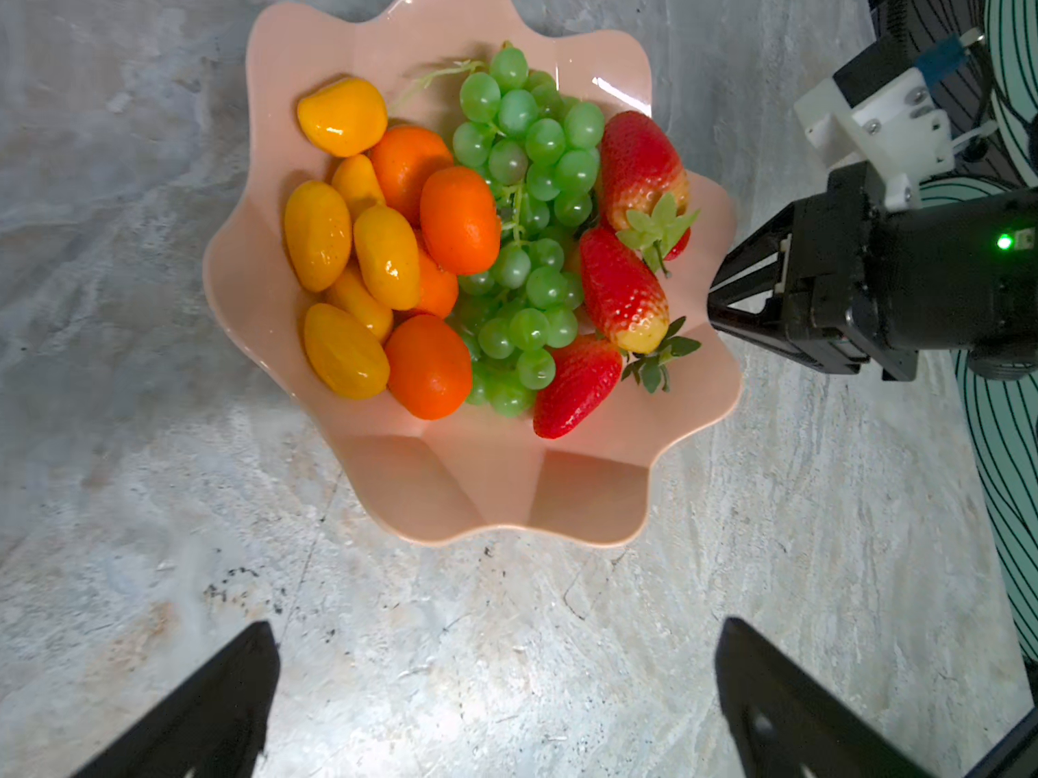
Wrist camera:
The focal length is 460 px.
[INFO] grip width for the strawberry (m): 0.035
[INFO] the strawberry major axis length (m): 0.053
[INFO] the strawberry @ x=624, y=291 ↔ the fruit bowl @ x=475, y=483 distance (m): 0.105
